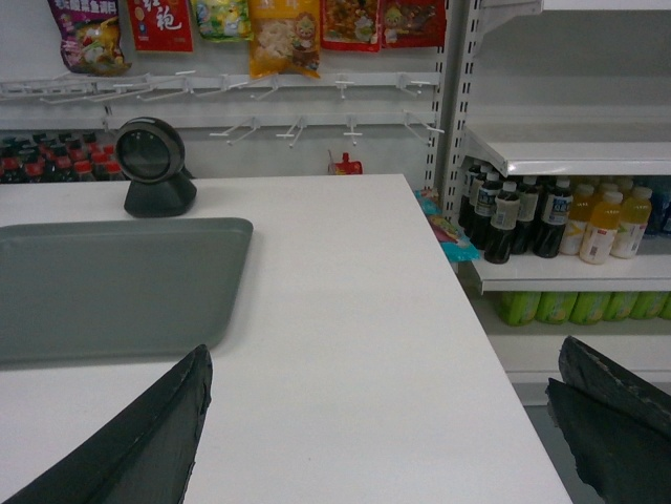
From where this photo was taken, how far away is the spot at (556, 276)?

Approximately 1033 mm.

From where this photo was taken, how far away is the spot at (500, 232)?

Approximately 1044 mm.

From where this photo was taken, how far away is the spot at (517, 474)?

Approximately 280 mm.

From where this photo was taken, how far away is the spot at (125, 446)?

Approximately 67 mm.

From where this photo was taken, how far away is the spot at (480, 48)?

Approximately 1079 mm.

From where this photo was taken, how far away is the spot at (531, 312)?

Approximately 1238 mm.

